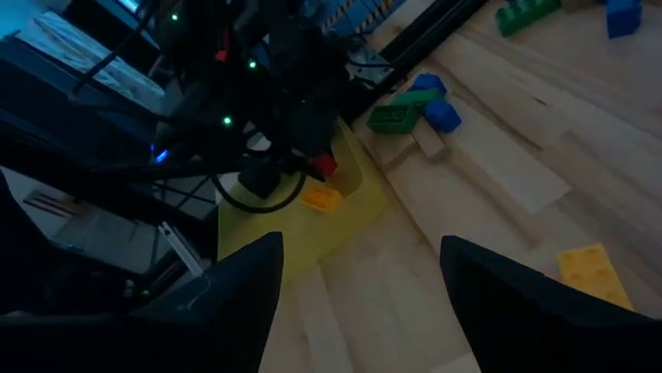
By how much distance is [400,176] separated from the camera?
17.06 inches

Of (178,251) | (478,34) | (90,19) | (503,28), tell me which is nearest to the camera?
(503,28)

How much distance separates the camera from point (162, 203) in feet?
1.83

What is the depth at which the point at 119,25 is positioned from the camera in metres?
4.21

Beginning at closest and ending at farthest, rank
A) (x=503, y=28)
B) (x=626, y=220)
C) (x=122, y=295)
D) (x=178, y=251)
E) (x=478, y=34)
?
(x=626, y=220) → (x=503, y=28) → (x=478, y=34) → (x=178, y=251) → (x=122, y=295)

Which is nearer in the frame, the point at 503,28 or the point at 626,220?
the point at 626,220

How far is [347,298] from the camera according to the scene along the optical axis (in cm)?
39.4

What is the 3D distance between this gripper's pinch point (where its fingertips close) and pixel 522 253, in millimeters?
251

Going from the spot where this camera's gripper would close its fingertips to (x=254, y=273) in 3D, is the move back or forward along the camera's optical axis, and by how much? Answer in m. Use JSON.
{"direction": "back", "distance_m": 0.030}

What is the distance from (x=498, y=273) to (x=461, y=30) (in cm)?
51.7

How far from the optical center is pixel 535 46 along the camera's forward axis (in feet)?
1.32

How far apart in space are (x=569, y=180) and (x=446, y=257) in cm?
27.1

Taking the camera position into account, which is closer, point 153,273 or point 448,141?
point 448,141

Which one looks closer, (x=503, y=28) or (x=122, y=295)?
(x=503, y=28)

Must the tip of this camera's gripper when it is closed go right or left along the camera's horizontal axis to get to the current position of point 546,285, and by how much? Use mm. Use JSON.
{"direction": "right", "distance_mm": 34}

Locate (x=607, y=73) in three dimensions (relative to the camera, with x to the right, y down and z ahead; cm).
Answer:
(27.1, -11.5, 33.1)

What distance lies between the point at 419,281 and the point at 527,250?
106 mm

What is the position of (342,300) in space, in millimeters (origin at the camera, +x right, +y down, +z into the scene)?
(10, 132, 397)

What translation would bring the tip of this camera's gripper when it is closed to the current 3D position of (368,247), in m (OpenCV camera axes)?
(0.031, 0.052, 0.302)

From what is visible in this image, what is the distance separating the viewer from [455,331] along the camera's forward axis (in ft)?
0.99

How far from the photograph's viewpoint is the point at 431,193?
0.39 m

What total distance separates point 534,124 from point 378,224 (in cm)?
20.3

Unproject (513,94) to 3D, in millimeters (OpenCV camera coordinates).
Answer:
(207, -109, 387)

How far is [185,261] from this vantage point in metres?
0.56

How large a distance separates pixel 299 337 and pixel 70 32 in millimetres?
4607

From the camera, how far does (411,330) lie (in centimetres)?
32.9

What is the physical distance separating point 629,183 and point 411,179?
20.7 cm
